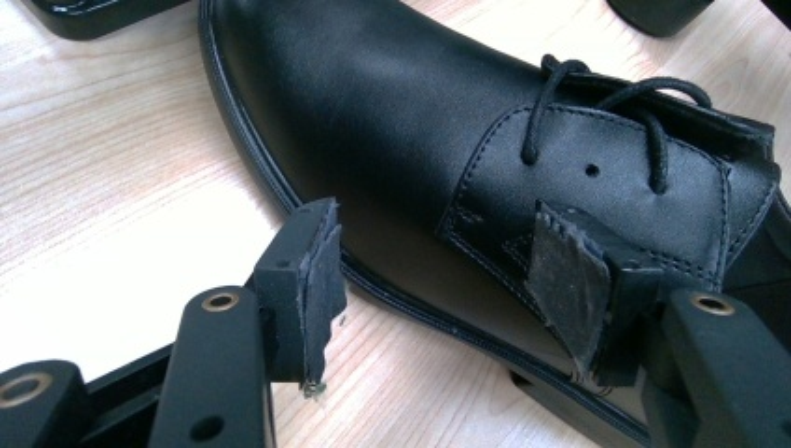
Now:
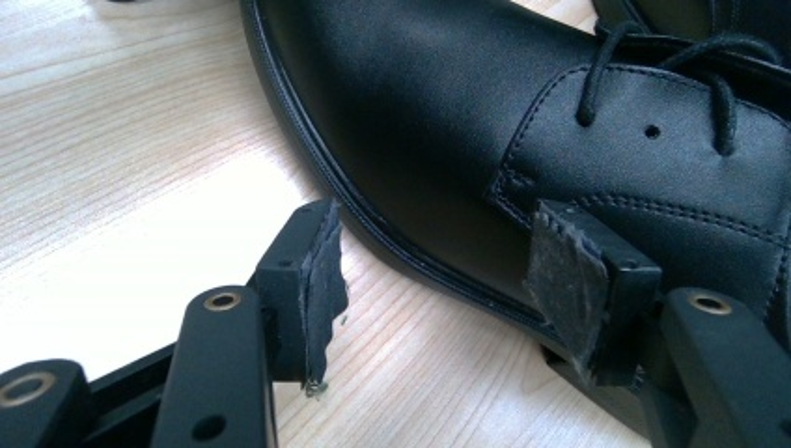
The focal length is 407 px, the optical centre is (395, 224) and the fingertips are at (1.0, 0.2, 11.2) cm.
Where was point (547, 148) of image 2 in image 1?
[494, 187]
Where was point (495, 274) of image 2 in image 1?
[454, 304]
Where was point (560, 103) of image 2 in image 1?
[505, 143]
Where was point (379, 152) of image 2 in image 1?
[339, 186]
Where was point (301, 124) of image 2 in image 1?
[262, 160]
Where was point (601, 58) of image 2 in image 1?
[543, 99]
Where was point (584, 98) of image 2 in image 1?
[527, 138]
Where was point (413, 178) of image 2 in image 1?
[371, 212]
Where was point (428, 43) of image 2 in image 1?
[380, 83]
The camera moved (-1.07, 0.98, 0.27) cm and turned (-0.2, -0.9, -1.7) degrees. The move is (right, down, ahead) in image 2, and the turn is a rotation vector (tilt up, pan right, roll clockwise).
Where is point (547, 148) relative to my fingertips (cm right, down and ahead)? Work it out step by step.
Same point in image 1: (494, 187)
Lens distortion: small
With the camera's turn undone = (494, 187) rotated by (0.2, 0.9, 1.7) degrees = (502, 188)
Disparity in x = 502 - 547 = -45 px
Pixels from centre = 502 - 395 = 107 px
Depth = (focal length × move right - pixels from centre × move ahead) / disparity = (407 × (-1.07) - 107 × 0.27) / (-45) = (-435.49 - 28.89) / (-45) = -464.38 / (-45) = 10.3 cm
Right of the camera = (x - centre x) × depth / focal length = (547 - 395) × 10.3 / 407 = 3.8 cm
Down from the camera = (y - centre y) × depth / focal length = (148 - 224) × 10.3 / 407 = -1.9 cm
Offset = (right, down, depth) - fingertips = (3.8, -1.9, 10.3) - (1.0, 0.2, 11.2) = (2.8, -2.1, -0.9) cm
Would closing now pinch that exact spot? no
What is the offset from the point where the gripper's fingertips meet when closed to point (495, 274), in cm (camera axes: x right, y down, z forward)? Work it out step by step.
Same point in image 1: (454, 304)
Lens distortion: small
With the camera's turn undone = (454, 304) rotated by (0.2, 0.9, 1.7) degrees = (458, 305)
Disparity in x = 458 - 495 = -37 px
Pixels from centre = 458 - 395 = 63 px
Depth = (focal length × move right - pixels from centre × move ahead) / disparity = (407 × (-1.07) - 63 × 0.27) / (-37) = (-435.49 - 17.01) / (-37) = -452.5 / (-37) = 12.2 cm
Right of the camera = (x - centre x) × depth / focal length = (495 - 395) × 12.2 / 407 = 3.0 cm
Down from the camera = (y - centre y) × depth / focal length = (274 - 224) × 12.2 / 407 = 1.5 cm
Offset = (right, down, depth) - fingertips = (3.0, 1.5, 12.2) - (1.0, 0.2, 11.2) = (2.0, 1.3, 1.0) cm
Would closing now pinch that exact spot? maybe
